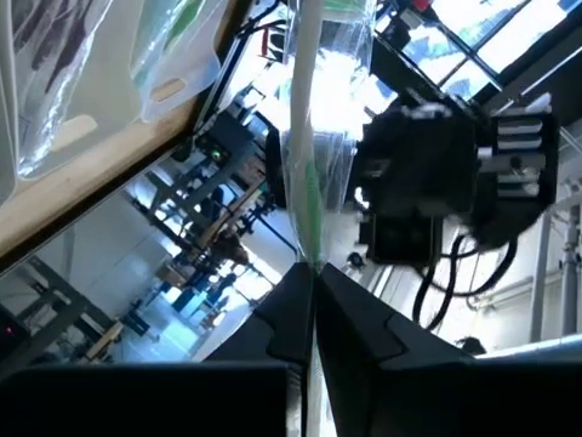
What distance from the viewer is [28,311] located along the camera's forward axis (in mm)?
2807

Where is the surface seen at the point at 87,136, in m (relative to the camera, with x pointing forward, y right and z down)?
(0.355, -0.185, -0.075)

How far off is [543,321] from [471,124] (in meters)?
3.55

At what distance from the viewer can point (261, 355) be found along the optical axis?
0.06 metres

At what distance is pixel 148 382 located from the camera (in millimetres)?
35

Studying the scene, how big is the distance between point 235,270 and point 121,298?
1095 mm

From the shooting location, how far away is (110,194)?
0.67 meters

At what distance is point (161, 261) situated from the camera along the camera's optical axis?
386.1cm

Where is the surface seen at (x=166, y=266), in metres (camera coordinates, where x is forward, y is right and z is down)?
(3.871, -1.221, 0.468)

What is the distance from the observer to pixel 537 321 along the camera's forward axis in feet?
10.25

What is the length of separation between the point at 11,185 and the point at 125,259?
3.68m

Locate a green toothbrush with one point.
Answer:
[304, 134]

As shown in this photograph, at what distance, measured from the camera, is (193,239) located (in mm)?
3788

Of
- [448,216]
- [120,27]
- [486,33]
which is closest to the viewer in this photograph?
[448,216]

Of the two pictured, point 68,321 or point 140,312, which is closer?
point 68,321

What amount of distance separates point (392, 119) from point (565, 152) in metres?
4.57

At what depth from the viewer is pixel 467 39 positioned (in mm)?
4177

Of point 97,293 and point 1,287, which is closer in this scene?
point 1,287
